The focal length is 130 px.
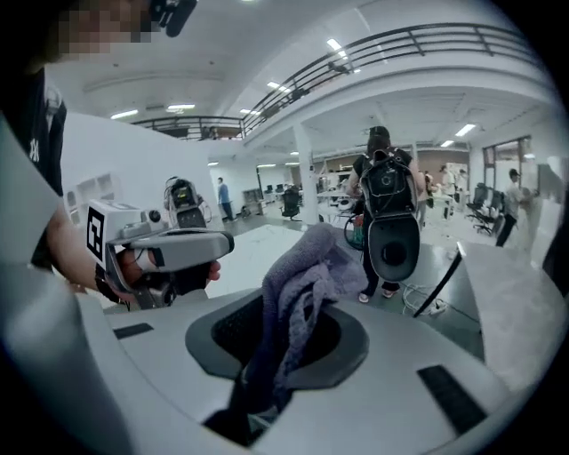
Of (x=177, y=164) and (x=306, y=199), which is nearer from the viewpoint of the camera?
(x=177, y=164)

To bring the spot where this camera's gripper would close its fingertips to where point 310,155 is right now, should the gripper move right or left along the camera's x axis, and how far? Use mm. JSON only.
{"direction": "right", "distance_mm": 603}

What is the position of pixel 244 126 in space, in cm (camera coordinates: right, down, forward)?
(-138.2, -349.1, 409.2)

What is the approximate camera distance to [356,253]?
1.838m

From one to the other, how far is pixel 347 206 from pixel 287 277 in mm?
2840

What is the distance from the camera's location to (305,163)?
9.249 feet

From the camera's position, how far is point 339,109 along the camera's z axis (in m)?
2.018

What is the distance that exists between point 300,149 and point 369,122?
2295mm

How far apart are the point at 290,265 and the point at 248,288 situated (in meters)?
0.497

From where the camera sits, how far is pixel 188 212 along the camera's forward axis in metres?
1.364

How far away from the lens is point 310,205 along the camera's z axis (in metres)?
3.135

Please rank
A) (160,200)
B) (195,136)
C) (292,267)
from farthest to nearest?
1. (195,136)
2. (160,200)
3. (292,267)

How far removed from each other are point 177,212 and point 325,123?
144.90 inches

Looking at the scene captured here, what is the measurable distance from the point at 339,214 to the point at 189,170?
10.173 ft

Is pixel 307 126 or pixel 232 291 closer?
pixel 232 291

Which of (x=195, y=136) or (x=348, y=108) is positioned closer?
(x=348, y=108)

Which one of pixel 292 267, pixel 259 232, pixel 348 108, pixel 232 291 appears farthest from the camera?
pixel 348 108

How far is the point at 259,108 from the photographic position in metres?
3.573

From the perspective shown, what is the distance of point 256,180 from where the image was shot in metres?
5.426

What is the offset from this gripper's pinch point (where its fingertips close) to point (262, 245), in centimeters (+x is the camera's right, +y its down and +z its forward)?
(-13.0, 9.1, 76.4)

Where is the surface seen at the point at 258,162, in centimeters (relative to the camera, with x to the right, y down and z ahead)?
(-106.2, -260.1, 529.7)

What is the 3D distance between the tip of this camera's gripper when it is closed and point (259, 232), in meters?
1.042

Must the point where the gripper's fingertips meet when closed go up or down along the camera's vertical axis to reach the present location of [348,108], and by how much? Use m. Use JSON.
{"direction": "up", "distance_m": 2.336}

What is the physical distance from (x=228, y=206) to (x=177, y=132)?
299.0cm

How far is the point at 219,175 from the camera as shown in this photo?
450.8 cm

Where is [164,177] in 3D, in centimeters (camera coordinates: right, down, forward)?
(-200.4, -79.0, 176.1)

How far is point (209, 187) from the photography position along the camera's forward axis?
237.0 centimetres
